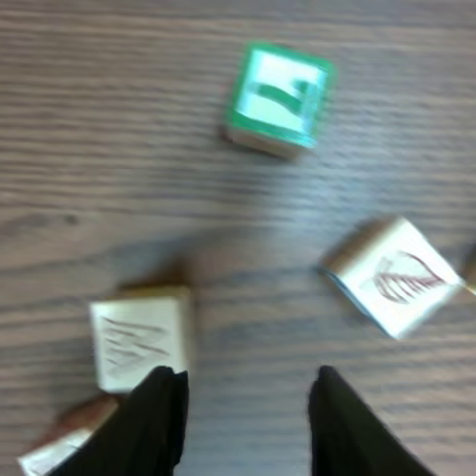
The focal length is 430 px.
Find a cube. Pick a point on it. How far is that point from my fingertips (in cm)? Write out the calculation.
Where the fingertips would meet: at (230, 391), depth ≈ 9.5 cm
Cube: at (275, 107), depth ≈ 14.2 cm
Forward = object depth − fingertip depth = 14.2 − 9.5 = 4.7 cm
Right of the fingertips ≈ 1.4 cm
Down from the fingertips ≈ -7.7 cm
Total distance = √(forward² + right² + down²) = √(4.7² + 1.4² + (-7.7)²) = 9.1 cm
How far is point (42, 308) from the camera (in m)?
0.177
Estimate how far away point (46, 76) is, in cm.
17.6
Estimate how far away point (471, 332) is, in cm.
17.2
